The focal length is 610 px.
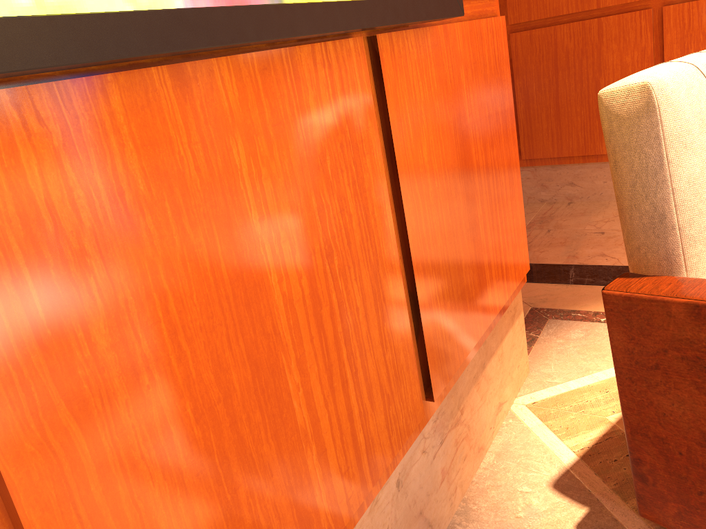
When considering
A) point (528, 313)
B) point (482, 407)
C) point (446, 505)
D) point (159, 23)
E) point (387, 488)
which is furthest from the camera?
point (528, 313)

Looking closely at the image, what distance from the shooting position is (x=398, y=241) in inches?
47.0

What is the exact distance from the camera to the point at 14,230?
0.54m

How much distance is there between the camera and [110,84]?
2.03 feet

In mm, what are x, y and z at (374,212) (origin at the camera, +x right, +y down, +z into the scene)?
(38, -49, 1074)

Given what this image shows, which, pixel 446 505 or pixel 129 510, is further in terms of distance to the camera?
pixel 446 505

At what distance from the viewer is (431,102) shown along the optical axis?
1274 mm

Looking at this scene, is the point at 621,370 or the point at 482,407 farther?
the point at 482,407

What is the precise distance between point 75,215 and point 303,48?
1.46 ft

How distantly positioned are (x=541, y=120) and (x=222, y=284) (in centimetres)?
325

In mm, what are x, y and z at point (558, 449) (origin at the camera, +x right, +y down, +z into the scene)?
(552, 562, 1638)

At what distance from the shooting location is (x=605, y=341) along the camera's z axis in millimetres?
2123

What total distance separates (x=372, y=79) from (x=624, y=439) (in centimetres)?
119

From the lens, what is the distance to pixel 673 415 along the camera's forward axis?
1.18 metres

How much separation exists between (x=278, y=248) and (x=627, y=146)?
0.74 meters

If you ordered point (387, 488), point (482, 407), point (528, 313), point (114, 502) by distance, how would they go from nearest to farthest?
1. point (114, 502)
2. point (387, 488)
3. point (482, 407)
4. point (528, 313)

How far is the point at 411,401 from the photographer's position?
1.20m

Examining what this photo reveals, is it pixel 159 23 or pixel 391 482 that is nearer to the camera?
pixel 159 23

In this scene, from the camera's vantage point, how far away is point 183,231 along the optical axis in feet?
2.30

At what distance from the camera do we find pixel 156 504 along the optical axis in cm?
67

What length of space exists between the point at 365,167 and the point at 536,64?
2852 mm

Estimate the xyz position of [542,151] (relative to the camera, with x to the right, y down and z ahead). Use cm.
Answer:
(115, -54, 370)

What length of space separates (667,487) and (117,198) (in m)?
1.20
